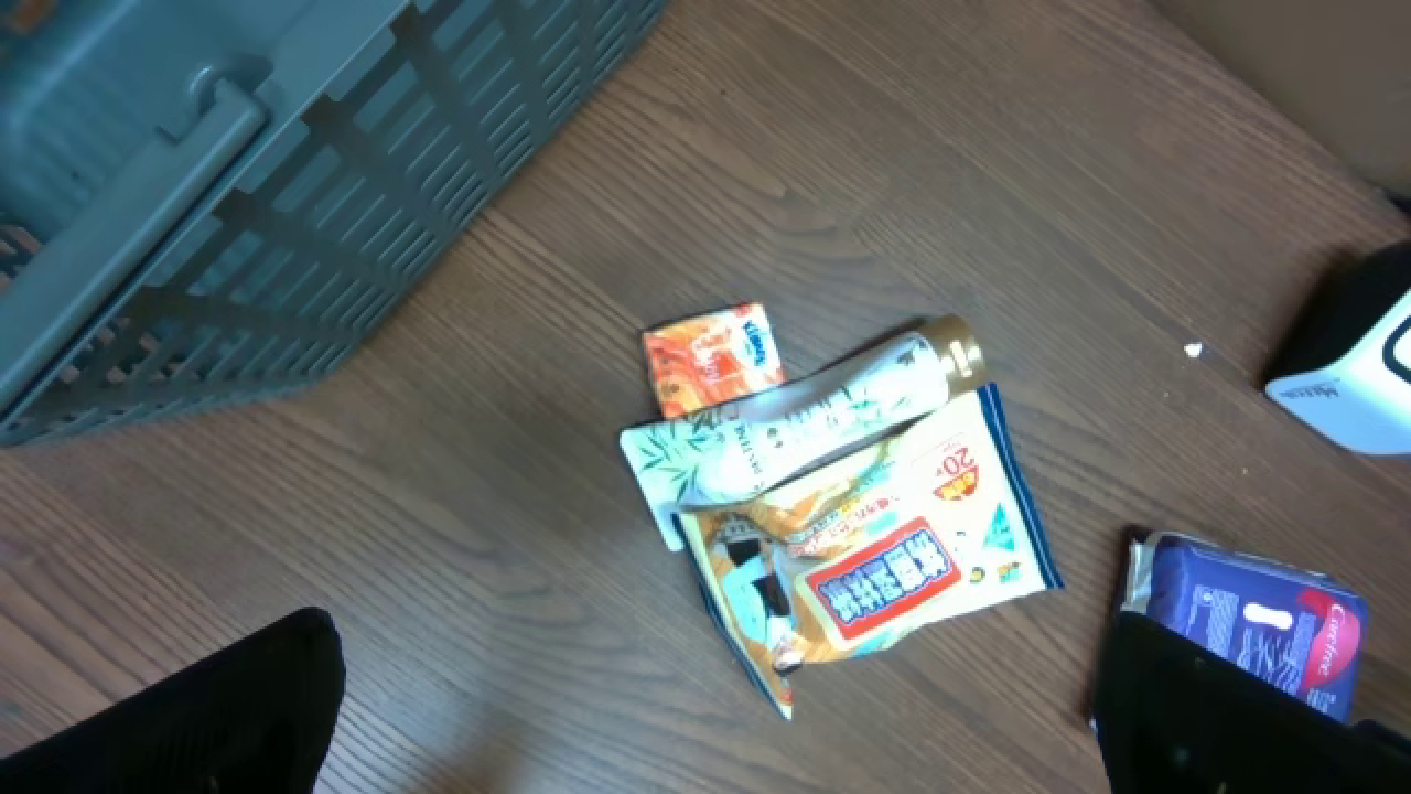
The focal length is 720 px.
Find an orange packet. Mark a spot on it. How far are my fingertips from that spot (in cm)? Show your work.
Where the fingertips would meet: pixel (702, 653), depth ~ 9.5 cm
Orange packet: pixel (713, 353), depth ~ 41.6 cm
Ahead = object depth - fingertip depth = 41.6 - 9.5 = 32.1 cm
Right of the fingertips ~ 0.3 cm
Down from the fingertips ~ -6.0 cm
Distance = sqrt(ahead**2 + right**2 + down**2) = sqrt(32.1**2 + 0.3**2 + (-6.0)**2) = 32.7 cm
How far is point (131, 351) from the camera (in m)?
0.219
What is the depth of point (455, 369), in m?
0.431
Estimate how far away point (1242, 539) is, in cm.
47.3
